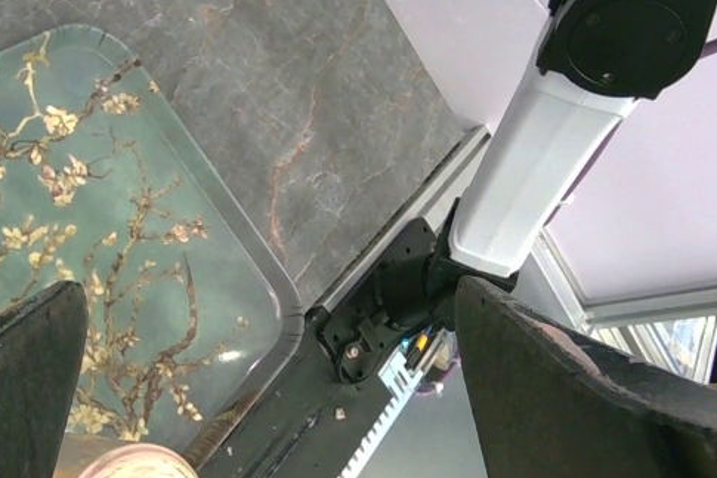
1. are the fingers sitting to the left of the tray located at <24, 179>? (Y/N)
N
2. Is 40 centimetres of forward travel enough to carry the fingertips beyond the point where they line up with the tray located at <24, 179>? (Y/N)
Y
